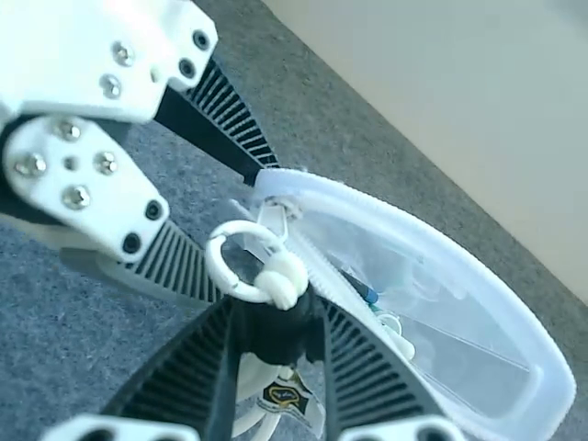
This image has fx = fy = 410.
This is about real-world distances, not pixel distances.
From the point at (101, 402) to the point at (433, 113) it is 44.6 cm.
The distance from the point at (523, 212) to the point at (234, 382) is 49.9 cm.
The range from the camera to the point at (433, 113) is 50.1 cm.
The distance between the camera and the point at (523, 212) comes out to 50.7 cm.
